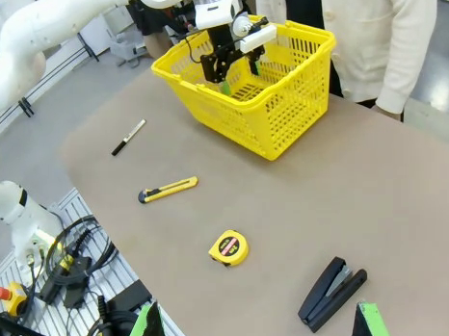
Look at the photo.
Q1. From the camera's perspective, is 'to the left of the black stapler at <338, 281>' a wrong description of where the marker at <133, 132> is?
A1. no

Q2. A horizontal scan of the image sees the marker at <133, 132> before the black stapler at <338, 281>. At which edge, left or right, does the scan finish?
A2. right

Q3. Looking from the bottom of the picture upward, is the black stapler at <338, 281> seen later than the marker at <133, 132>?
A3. no

